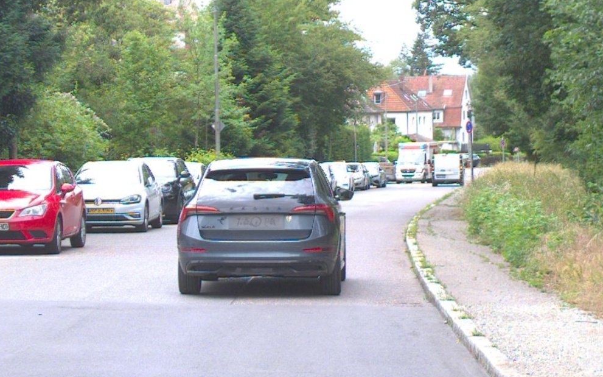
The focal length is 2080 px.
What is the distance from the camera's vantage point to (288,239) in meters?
21.0

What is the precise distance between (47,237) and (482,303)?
493 inches

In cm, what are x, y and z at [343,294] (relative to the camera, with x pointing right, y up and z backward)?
(43, -108, -2142)

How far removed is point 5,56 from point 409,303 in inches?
619

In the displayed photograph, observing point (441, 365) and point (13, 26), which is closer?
point (441, 365)

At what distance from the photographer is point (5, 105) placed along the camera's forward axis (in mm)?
37430

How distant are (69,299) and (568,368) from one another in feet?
28.0

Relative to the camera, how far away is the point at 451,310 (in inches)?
795

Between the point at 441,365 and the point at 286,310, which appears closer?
the point at 441,365

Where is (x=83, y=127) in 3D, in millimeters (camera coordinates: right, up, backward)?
(-5349, 1488, -50992)

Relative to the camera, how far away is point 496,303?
19.6 m

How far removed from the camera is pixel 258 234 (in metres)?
21.0

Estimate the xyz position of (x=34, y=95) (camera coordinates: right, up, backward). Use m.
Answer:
(-5.43, 1.88, -42.35)

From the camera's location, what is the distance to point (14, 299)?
21317 millimetres

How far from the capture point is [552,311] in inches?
743

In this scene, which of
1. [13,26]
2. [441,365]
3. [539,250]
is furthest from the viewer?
[13,26]

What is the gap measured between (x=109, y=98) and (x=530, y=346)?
4412cm

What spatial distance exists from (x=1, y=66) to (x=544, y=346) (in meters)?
21.3

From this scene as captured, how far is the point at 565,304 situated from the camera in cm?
1964

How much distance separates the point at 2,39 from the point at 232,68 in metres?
43.9

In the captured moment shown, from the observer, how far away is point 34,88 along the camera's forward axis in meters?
42.4

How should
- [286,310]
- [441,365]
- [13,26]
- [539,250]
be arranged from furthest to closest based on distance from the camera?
[13,26]
[539,250]
[286,310]
[441,365]

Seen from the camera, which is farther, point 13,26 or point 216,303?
point 13,26
